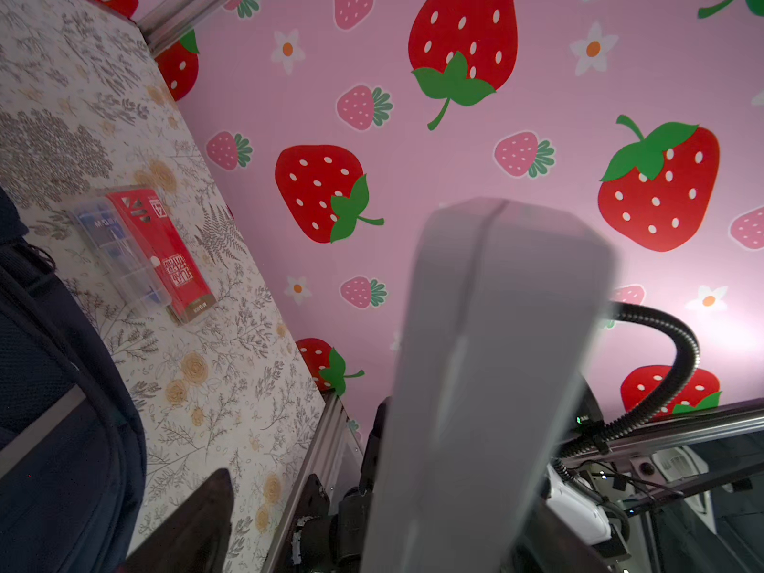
Query: Is the bag seen at <32, 442> inside 0.08 m of the manipulator's finger tips? Answer in JSON.
Result: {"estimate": false}
Query: In which direction and by how much should the end effector translate sideways to align with the red packet seen at <137, 204> in metres? Answer in JSON. Count right as positive.
Result: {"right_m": -0.279}
Query: Forward distance along the approach axis, fingertips to the red packet seen at <137, 204> in metres? Answer in JSON.
Result: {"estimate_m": 0.351}
Query: Please report the up or down distance, in the wrist camera image, between the gripper's pointing line and the red packet seen at <137, 204>. Use metres. Answer in JSON. Count up as positive.
Result: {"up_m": 0.010}
